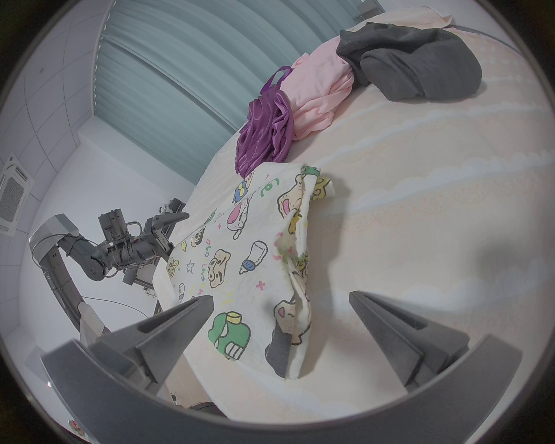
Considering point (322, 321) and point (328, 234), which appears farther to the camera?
point (328, 234)

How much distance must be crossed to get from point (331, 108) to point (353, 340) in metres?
0.286

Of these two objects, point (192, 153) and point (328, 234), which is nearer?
point (328, 234)

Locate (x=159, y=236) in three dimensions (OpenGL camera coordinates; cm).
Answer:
(-23.9, -2.9, -25.6)

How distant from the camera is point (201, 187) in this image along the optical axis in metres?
0.942

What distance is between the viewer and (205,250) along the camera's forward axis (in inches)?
7.46

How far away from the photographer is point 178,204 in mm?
2345

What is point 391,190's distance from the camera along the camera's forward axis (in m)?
0.102

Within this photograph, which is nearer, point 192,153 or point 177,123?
point 177,123

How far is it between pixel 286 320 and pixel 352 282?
0.052m

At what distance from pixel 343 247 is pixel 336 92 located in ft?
0.812

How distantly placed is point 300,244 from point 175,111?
220.0cm

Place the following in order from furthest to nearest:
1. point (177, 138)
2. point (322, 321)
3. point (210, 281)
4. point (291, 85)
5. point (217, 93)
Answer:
point (177, 138)
point (217, 93)
point (291, 85)
point (210, 281)
point (322, 321)

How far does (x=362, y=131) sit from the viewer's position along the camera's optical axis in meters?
0.153

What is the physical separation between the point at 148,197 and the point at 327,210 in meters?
3.108

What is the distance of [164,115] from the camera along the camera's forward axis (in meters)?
1.355

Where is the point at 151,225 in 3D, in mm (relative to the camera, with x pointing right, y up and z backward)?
(-244, -6, -238)

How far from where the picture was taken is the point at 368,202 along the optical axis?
0.372 ft

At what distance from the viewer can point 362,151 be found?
0.463ft

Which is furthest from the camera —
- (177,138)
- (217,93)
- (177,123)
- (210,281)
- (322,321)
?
(177,138)

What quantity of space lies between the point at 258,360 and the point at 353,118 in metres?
0.293

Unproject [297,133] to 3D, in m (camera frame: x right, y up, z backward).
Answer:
(0.035, 0.154, -0.237)

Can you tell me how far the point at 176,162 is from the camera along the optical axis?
211.4 centimetres
